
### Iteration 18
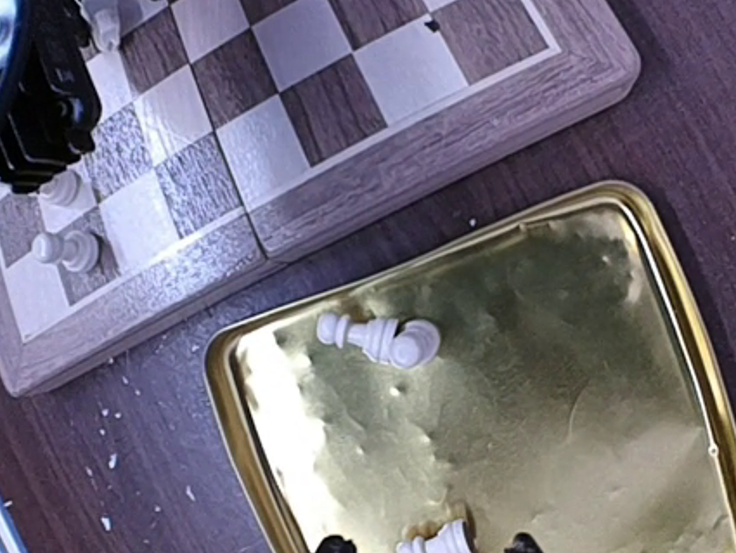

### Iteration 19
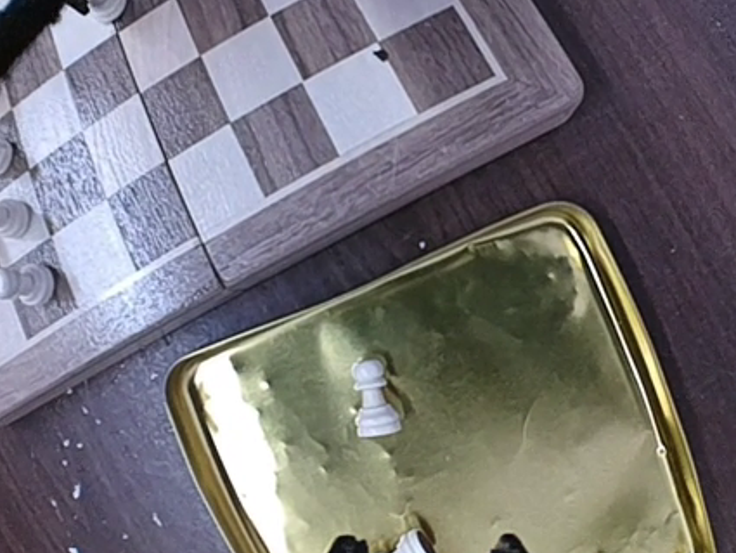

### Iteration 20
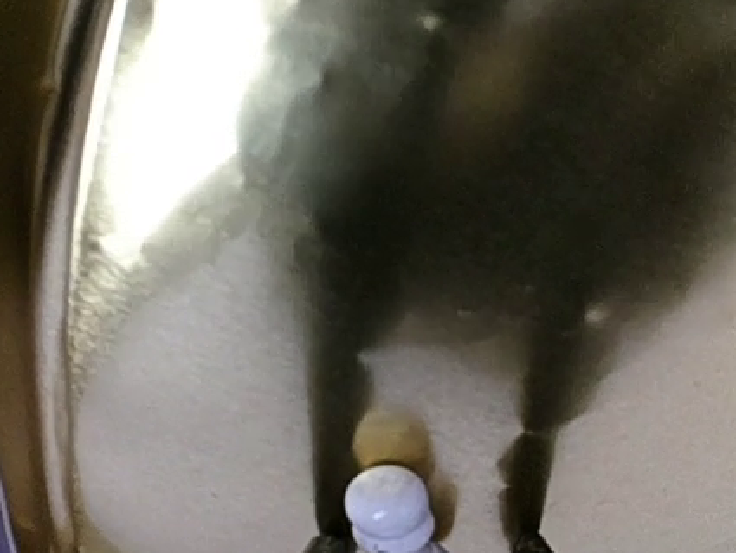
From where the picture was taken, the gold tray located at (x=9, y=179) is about 59 mm away.
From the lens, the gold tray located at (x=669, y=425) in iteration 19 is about 204 mm away.
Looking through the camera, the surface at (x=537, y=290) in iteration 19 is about 213 mm away.
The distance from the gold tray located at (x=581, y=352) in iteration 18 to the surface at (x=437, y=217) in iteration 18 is 72 mm.
